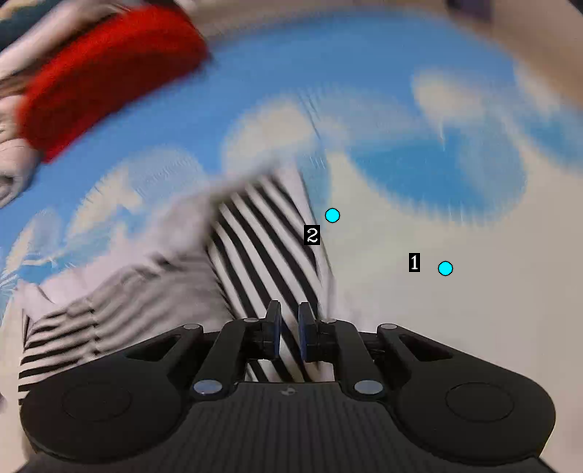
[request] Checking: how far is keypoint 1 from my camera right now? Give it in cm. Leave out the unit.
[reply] 21.1
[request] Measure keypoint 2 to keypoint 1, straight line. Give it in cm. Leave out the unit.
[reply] 11.9
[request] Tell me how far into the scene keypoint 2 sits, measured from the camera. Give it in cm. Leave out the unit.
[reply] 26.5
